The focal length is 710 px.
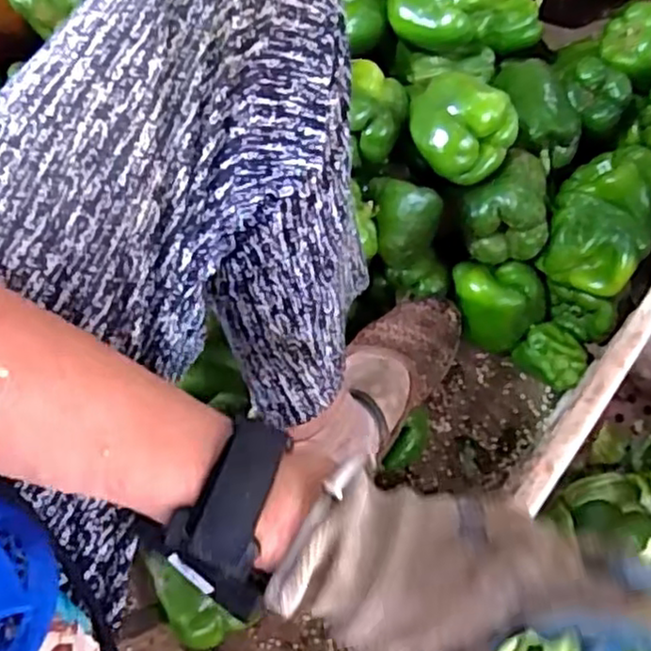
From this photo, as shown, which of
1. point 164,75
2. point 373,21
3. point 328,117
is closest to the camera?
point 164,75

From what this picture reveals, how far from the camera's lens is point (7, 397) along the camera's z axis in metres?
0.276

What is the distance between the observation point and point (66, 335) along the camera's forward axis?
0.305 meters

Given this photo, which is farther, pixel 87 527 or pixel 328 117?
pixel 328 117

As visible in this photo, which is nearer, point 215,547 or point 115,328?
point 215,547

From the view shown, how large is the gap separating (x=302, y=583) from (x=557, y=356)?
492 mm

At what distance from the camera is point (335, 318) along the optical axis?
1.612 feet

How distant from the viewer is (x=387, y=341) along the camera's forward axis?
0.652 meters

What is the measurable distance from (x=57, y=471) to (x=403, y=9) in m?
0.612

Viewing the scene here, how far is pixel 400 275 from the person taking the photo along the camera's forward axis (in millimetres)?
692

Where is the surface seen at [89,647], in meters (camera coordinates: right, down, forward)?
(-0.094, 0.128, 0.298)

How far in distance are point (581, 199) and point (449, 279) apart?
150 mm

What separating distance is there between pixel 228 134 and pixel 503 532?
0.224 meters

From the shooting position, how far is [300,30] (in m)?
0.363

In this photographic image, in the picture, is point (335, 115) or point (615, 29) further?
point (615, 29)

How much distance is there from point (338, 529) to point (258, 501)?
33mm

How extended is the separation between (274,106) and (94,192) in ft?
0.335

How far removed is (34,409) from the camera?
27.7cm

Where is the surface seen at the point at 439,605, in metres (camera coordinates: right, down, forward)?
(0.041, 0.099, 0.256)

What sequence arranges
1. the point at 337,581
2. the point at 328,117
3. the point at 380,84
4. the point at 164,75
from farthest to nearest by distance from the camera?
the point at 380,84 → the point at 328,117 → the point at 164,75 → the point at 337,581

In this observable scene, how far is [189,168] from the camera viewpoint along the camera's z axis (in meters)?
0.344

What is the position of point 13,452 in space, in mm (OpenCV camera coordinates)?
(-120, 48, 286)

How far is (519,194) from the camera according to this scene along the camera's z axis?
24.53 inches
